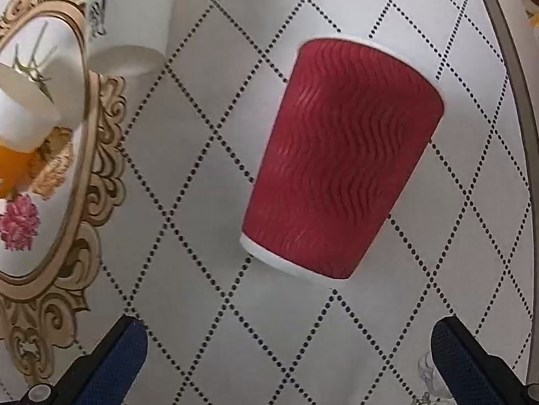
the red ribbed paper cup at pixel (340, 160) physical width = 6.8 cm
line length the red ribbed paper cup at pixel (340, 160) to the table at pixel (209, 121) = 10.7 cm
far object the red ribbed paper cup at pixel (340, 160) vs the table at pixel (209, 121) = The table
